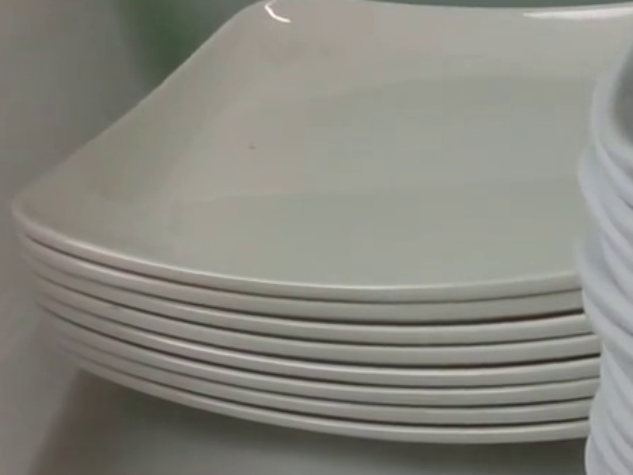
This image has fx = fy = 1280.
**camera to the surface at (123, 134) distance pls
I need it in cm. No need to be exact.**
48 cm

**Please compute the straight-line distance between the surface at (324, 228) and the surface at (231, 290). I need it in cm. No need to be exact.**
8 cm

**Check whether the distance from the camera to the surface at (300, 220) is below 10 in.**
no

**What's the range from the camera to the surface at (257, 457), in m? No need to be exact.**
0.41 m

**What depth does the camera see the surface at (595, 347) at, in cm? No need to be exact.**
34 cm

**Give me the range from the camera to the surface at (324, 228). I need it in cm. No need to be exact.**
44 cm

